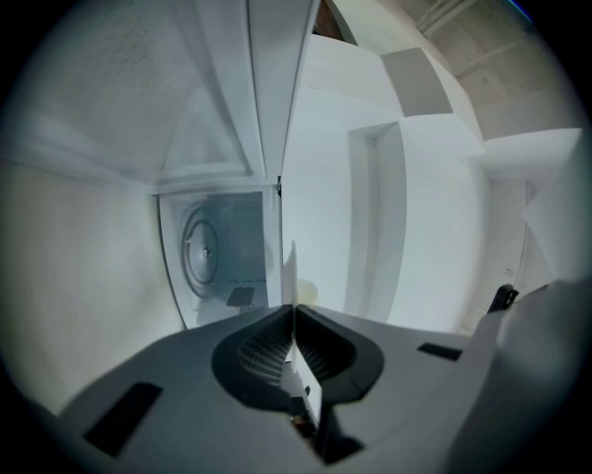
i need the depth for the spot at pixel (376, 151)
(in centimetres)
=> 52.4 cm.
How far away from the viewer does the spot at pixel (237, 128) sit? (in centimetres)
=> 8.0 cm.
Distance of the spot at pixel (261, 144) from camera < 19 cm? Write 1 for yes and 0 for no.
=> 1
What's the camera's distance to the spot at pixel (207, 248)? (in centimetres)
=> 34.3 cm.
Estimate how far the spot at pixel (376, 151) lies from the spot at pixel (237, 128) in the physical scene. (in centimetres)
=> 67.3 cm.
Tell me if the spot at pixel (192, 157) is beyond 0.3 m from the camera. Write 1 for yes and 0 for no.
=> 0
